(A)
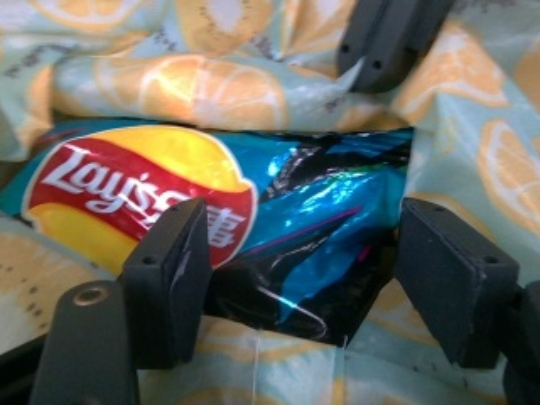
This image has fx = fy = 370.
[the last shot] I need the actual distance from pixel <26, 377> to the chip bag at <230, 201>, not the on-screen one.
Approximately 0.067 metres
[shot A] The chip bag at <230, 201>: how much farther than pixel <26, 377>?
Approximately 0.054 metres
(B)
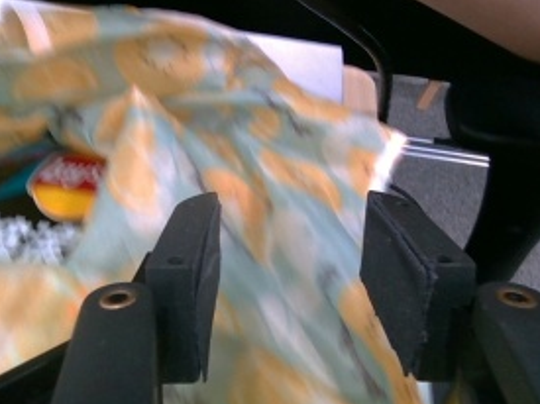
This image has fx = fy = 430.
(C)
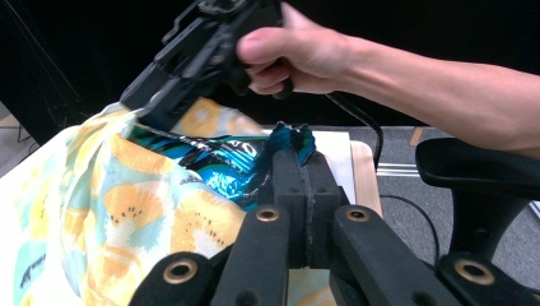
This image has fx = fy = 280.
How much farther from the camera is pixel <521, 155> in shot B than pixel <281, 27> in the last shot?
0.133 metres
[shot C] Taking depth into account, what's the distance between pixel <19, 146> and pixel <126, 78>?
Approximately 0.882 metres
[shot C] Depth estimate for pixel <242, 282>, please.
Approximately 0.052 metres
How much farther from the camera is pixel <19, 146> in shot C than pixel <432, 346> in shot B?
1.558 metres
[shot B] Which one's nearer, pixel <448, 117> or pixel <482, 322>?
Pixel <482, 322>
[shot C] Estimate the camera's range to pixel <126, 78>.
Approximately 1.384 metres
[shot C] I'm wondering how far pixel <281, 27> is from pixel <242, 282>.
Approximately 0.198 metres
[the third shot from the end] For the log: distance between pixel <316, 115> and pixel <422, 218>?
Approximately 0.055 metres
